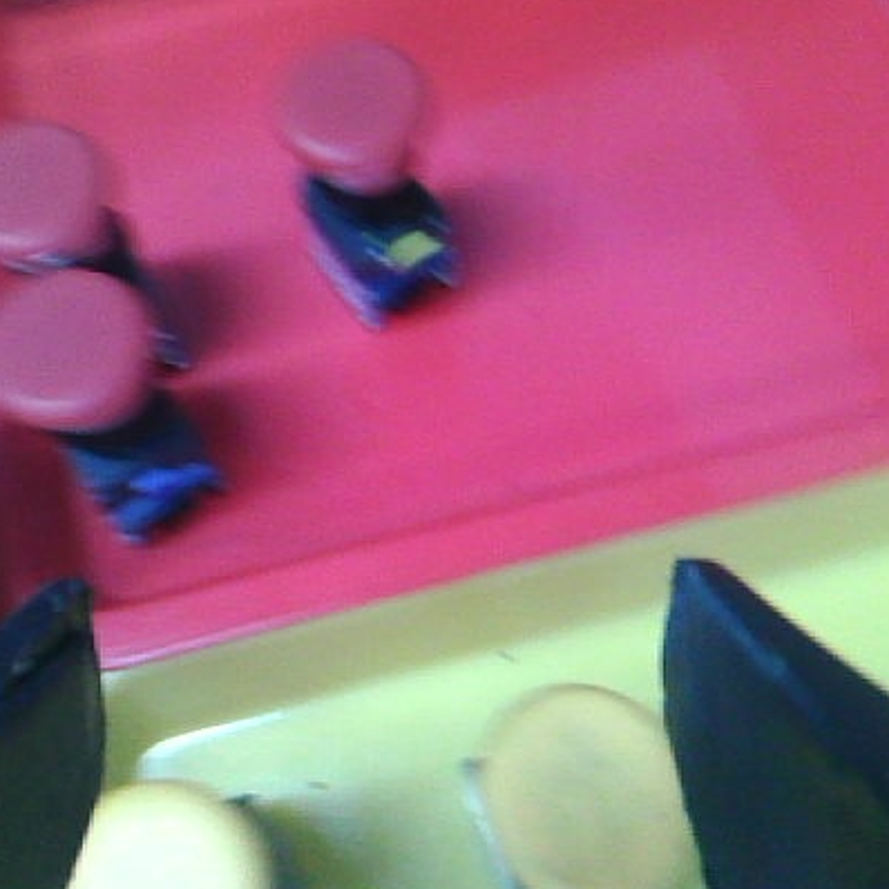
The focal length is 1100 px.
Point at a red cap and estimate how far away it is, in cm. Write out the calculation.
Location: (70, 336)
Edges: (64, 429), (70, 270)
Size in the image = sqrt((70 - 64)^2 + (429 - 270)^2) = 159 px
Actual size: about 3.6 cm
Depth = focal length * actual size / size in the image = 1100 * 3.6 / 159 = 24.9 cm
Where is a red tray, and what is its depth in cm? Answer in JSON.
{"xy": [760, 157], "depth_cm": 34.1}
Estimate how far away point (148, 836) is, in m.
0.19
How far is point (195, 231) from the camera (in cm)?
34.0
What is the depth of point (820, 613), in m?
0.28
